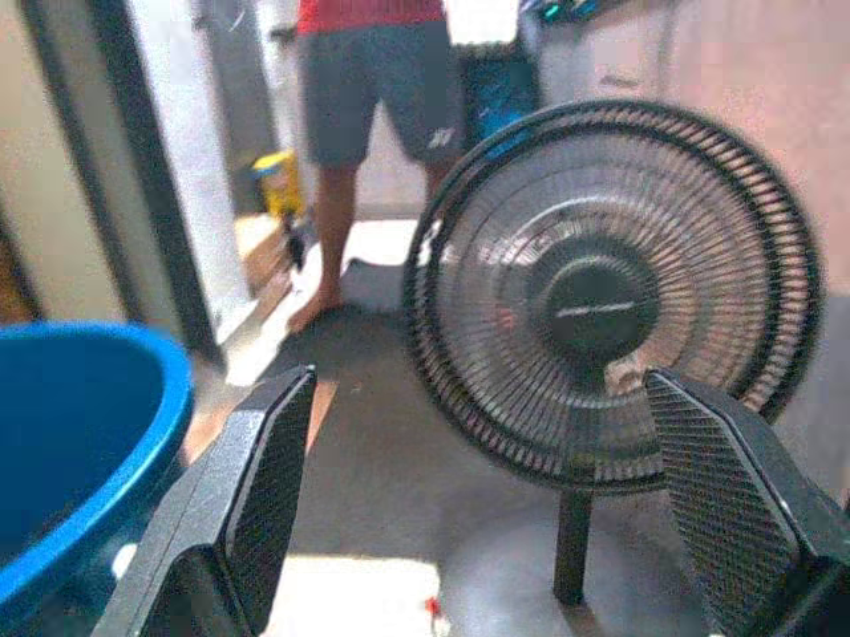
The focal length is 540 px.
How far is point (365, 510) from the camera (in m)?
0.90
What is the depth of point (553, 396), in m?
0.46
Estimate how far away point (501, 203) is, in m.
0.44
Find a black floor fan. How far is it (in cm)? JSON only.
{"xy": [624, 242], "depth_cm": 42.0}
